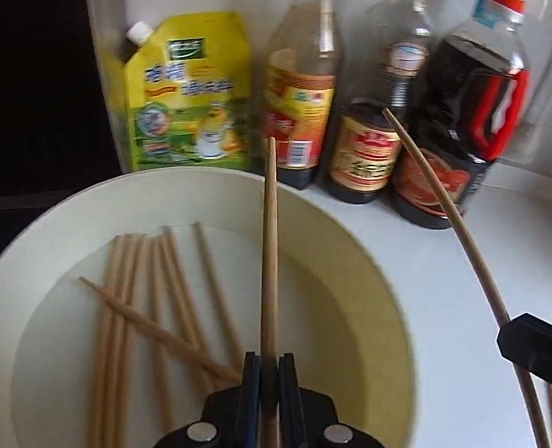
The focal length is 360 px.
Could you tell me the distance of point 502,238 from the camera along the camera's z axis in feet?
1.233

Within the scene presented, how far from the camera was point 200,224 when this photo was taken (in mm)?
298

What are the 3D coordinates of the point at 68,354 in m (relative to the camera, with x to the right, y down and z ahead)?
(-0.150, 0.090, 0.213)

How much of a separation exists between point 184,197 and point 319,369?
0.169 metres

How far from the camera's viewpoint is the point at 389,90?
286 millimetres

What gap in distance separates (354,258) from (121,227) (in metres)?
0.188

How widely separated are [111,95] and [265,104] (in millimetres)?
141

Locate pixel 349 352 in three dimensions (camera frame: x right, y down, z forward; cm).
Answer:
(5.3, 9.1, 24.0)

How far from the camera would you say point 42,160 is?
1.011ft

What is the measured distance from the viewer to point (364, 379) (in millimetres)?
226

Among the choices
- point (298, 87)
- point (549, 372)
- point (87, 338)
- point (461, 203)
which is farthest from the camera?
point (461, 203)

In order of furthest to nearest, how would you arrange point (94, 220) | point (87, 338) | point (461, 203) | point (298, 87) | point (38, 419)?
point (461, 203)
point (298, 87)
point (94, 220)
point (87, 338)
point (38, 419)

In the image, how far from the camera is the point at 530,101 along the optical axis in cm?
35.3

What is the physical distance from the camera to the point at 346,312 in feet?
0.851

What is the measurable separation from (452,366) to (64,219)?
1.112 feet

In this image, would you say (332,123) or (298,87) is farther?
(332,123)

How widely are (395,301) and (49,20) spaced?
32.8 centimetres

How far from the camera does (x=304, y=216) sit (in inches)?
10.39

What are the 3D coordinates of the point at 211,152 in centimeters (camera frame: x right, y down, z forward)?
(-6.6, -7.6, 36.5)

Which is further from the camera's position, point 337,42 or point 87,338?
point 337,42

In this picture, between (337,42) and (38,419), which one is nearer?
(38,419)

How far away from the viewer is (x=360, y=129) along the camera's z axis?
312mm

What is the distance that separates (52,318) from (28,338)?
26 mm
